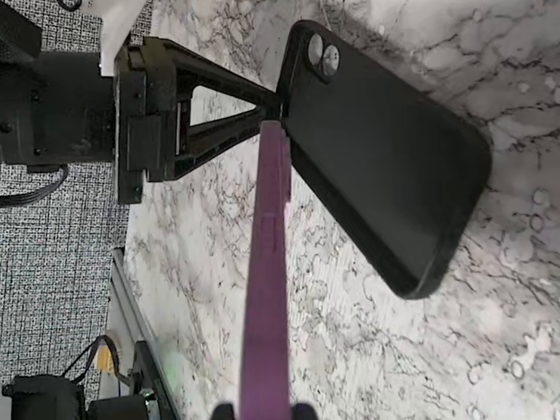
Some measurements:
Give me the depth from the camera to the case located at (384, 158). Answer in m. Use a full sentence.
The z-distance from the camera to the case located at (384, 158) is 0.243 m.
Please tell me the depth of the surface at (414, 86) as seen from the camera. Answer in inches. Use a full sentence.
In camera coordinates, the surface at (414, 86) has a depth of 9.2 in.
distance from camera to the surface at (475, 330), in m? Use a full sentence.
From the lens, the surface at (475, 330) is about 0.207 m away.
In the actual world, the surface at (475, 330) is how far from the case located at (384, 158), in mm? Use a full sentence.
Taking depth into account, the surface at (475, 330) and the case located at (384, 158) are 77 mm apart.
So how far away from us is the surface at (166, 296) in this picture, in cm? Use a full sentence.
The distance from the camera to the surface at (166, 296) is 56.1 cm.
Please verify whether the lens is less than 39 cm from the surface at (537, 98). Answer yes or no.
Yes.
